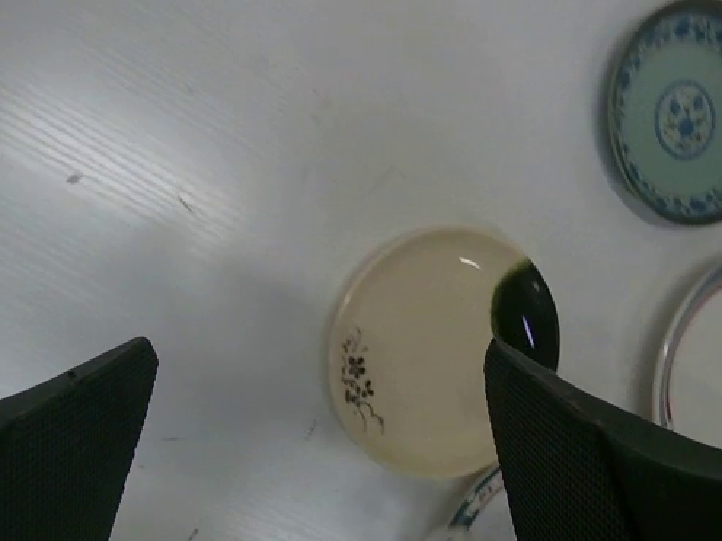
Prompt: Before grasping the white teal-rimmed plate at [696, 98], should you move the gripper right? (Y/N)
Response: Y

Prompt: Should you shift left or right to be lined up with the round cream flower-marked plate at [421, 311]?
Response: right

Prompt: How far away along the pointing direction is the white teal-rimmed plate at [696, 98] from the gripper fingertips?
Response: about 10.5 in

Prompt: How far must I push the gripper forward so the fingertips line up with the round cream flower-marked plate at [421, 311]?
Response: about 4.8 in

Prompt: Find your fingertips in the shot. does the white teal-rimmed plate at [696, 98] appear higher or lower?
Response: higher

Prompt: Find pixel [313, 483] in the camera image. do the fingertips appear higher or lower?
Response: higher

